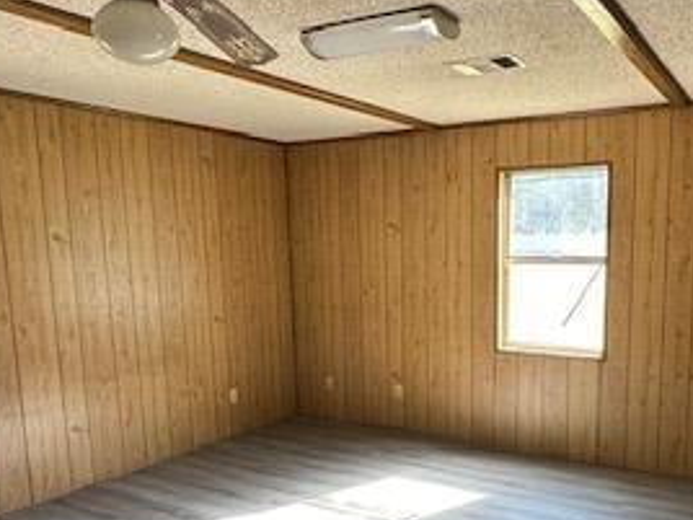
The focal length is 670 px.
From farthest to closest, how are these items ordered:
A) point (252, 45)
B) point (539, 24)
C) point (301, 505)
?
point (301, 505)
point (539, 24)
point (252, 45)

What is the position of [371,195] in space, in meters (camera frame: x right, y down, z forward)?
(0.22, -0.44, 5.11)

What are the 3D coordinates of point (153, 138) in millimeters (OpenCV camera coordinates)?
(-1190, -734, 4612)

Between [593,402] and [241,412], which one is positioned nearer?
[593,402]

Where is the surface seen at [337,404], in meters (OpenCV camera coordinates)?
(-0.04, 1.21, 5.42)

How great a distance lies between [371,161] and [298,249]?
0.99 meters

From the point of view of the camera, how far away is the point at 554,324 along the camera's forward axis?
4.37 meters

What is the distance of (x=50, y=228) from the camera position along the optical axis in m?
4.03

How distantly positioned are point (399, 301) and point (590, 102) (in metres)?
1.97

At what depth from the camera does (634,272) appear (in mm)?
3904

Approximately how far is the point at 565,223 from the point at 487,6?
2235 millimetres

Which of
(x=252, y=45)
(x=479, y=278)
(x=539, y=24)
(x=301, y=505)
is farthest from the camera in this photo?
(x=479, y=278)

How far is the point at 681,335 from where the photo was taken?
3741mm

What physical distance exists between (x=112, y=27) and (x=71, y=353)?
9.38 feet

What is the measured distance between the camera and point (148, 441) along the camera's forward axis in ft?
14.9

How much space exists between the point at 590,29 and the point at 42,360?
131 inches

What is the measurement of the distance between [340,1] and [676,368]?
2.85 meters

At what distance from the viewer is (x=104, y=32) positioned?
1730 millimetres

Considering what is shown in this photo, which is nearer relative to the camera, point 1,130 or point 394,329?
point 1,130

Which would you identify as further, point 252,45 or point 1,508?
point 1,508

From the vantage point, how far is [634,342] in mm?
3908

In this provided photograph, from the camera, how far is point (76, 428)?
411cm

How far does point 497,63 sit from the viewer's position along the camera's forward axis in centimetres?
303
